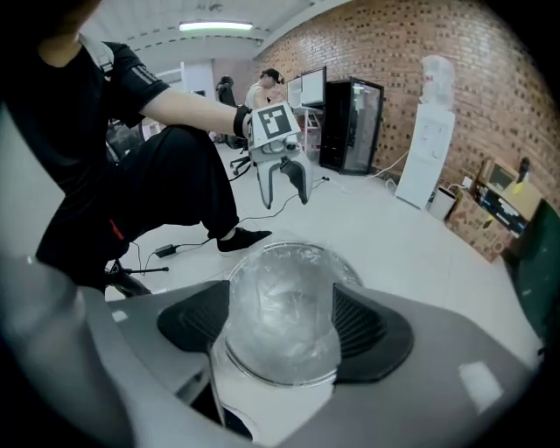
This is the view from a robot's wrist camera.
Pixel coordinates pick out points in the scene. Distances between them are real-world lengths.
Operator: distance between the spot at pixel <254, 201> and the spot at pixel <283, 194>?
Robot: About 24.3 centimeters.
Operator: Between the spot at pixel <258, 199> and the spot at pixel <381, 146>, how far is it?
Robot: About 155.5 centimeters.
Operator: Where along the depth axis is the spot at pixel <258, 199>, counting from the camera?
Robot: About 102.7 centimeters.
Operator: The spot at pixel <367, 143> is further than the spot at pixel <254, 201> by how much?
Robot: About 22.1 centimeters.
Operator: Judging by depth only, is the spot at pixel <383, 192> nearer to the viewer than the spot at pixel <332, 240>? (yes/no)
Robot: No.
